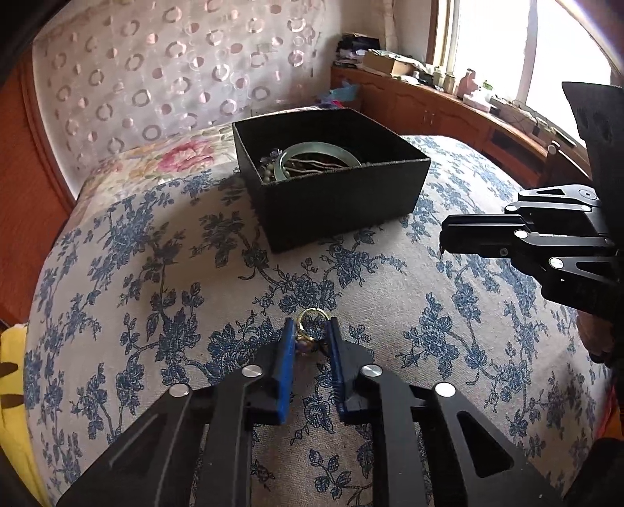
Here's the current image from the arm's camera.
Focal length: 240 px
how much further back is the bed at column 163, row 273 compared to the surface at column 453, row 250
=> 3 centimetres
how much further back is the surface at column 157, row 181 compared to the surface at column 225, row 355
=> 62 centimetres
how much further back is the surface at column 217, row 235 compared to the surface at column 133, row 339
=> 6 centimetres
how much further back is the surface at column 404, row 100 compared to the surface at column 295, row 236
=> 104 centimetres
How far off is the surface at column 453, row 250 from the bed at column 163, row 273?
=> 19 centimetres
